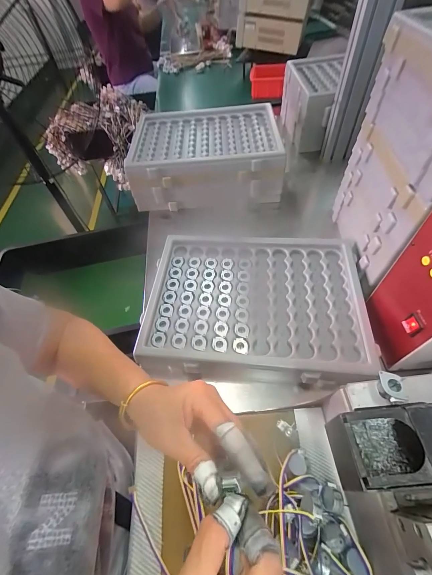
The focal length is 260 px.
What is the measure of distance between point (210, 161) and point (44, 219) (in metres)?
1.312

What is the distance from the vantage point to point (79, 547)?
193 millimetres

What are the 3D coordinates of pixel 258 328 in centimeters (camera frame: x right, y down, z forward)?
(7.4, 7.3, 46.1)

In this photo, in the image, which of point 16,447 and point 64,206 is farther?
point 64,206

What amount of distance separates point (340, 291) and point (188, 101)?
167.4 cm

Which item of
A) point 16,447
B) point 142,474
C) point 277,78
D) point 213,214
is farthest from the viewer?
point 277,78

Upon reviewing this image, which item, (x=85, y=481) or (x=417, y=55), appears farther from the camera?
(x=417, y=55)

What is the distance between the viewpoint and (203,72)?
153.8 centimetres

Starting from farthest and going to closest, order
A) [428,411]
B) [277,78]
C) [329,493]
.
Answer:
[277,78]
[329,493]
[428,411]

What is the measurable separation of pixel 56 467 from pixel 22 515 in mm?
30

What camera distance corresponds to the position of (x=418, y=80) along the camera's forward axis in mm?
366

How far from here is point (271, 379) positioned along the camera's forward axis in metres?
0.459

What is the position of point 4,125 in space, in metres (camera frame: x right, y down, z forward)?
(-0.757, -0.580, 0.936)

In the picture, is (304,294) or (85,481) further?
(304,294)

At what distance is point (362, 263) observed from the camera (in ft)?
1.694

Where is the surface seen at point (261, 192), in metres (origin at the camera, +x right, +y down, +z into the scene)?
(0.123, -0.258, 0.707)

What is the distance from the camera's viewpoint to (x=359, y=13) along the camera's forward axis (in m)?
0.632

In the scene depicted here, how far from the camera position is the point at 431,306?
335 mm

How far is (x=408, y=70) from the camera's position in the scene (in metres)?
0.383

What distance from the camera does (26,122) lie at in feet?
3.056

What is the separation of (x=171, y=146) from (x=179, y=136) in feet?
0.219

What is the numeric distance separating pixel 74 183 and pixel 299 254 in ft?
5.639

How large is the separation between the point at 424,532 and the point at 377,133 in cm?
55.9
